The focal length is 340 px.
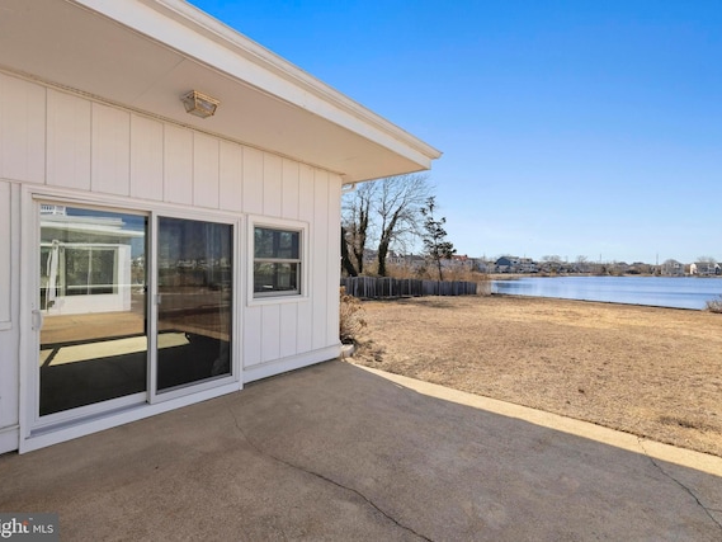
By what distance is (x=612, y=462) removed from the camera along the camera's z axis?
90.9 inches

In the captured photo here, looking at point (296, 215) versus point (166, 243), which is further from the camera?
point (296, 215)

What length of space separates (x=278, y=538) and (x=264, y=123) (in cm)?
311

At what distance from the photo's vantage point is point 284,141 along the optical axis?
3.68 metres

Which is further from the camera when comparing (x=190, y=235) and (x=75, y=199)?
(x=190, y=235)

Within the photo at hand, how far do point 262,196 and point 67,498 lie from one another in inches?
116

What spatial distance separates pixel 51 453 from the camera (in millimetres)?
2499

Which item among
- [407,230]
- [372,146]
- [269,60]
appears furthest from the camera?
[407,230]

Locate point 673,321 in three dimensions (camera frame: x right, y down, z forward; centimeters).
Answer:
(923, 149, 970)

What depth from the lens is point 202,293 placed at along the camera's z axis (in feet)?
11.6

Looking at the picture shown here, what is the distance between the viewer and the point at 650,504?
1.86 meters

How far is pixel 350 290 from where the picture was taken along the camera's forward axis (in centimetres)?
1584

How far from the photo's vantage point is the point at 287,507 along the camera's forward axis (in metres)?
1.89

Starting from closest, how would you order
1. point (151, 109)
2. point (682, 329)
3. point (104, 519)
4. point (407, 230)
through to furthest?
point (104, 519) → point (151, 109) → point (682, 329) → point (407, 230)

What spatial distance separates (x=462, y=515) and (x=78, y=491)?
7.11 feet

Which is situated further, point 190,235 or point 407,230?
point 407,230

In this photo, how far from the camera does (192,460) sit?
239 cm

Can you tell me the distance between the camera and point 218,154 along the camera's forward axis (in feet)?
11.8

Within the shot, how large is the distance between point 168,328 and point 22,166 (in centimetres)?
157

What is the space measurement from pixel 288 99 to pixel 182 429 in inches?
110

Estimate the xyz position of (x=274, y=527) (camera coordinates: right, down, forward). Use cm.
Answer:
(-42, 127, 173)

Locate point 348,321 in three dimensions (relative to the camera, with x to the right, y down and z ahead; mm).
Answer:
(-217, 946, 6445)

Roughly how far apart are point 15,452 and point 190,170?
2517 mm
